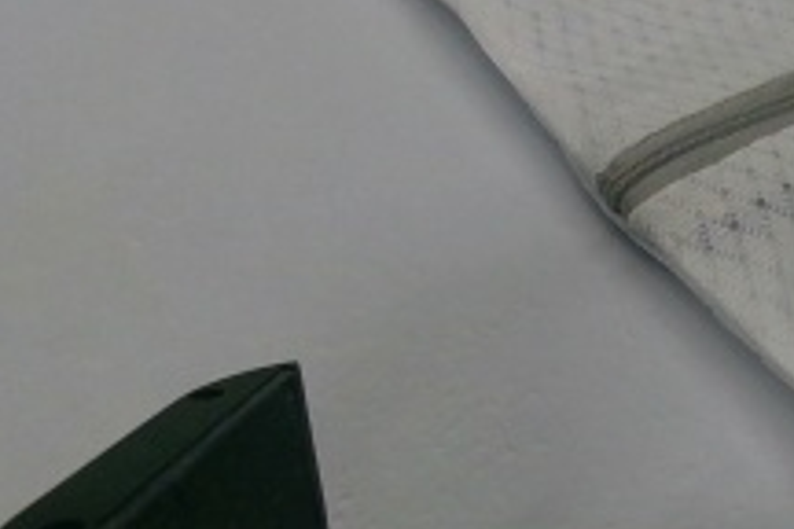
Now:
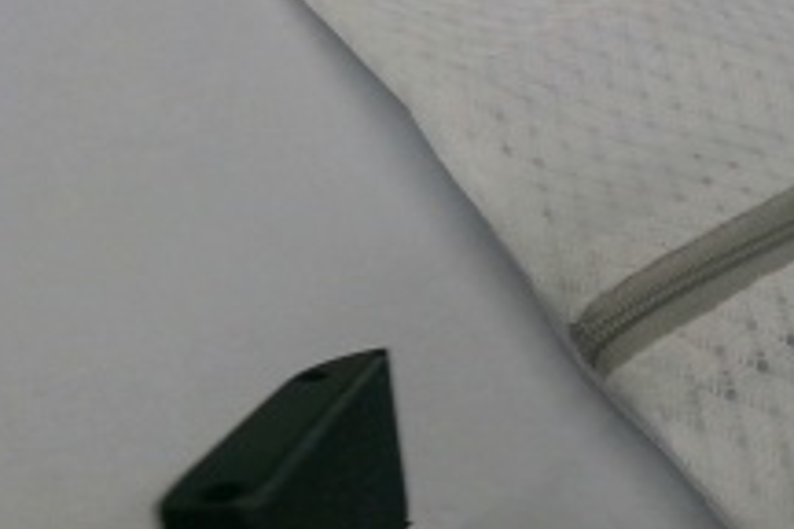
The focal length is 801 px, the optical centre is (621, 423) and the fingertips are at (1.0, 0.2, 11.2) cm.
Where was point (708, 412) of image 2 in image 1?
[715, 238]
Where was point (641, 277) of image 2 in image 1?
[658, 136]
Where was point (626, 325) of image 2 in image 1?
[646, 171]
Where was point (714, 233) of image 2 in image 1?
[720, 104]
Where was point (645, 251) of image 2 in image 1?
[661, 117]
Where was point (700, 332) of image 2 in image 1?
[708, 178]
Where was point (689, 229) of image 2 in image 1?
[699, 102]
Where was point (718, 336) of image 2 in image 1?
[723, 181]
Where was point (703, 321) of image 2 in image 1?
[711, 170]
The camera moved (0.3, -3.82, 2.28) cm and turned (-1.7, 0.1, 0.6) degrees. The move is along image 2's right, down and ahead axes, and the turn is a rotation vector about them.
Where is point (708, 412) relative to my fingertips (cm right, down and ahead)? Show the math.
Match in image 1: (715, 238)
Lens distortion: small
With the camera's turn undone = (715, 238) rotated by (1.7, -0.1, -0.6) degrees = (712, 212)
Disparity in y = 212 - 412 = -200 px
Pixels from centre = 212 - 423 = -211 px
Depth = (focal length * move down - pixels from centre * move ahead) / disparity = (801 * (-3.82) - (-211) * 2.28) / (-200) = (-3059.82 - (-481.08)) / (-200) = -2578.74 / (-200) = 12.9 cm
Right of the camera = (x - centre x) * depth / focal length = (708 - 621) * 12.9 / 801 = 1.4 cm
Down from the camera = (y - centre y) * depth / focal length = (412 - 423) * 12.9 / 801 = -0.2 cm
Offset = (right, down, depth) - fingertips = (1.4, -0.2, 12.9) - (1.0, 0.2, 11.2) = (0.4, -0.4, 1.7) cm
Would closing now pinch that exact spot? no
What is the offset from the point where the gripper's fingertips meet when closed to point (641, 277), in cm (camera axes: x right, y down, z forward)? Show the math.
Match in image 1: (658, 136)
Lens distortion: small
With the camera's turn undone = (658, 136) rotated by (1.7, -0.1, -0.6) degrees = (654, 109)
Disparity in y = 109 - 277 = -168 px
Pixels from centre = 109 - 423 = -314 px
Depth = (focal length * move down - pixels from centre * move ahead) / disparity = (801 * (-3.82) - (-314) * 2.28) / (-168) = (-3059.82 - (-715.92)) / (-168) = -2343.9 / (-168) = 14.0 cm
Right of the camera = (x - centre x) * depth / focal length = (641 - 621) * 14.0 / 801 = 0.3 cm
Down from the camera = (y - centre y) * depth / focal length = (277 - 423) * 14.0 / 801 = -2.6 cm
Offset = (right, down, depth) - fingertips = (0.3, -2.6, 14.0) - (1.0, 0.2, 11.2) = (-0.7, -2.8, 2.8) cm
Would closing now pinch that exact spot? no
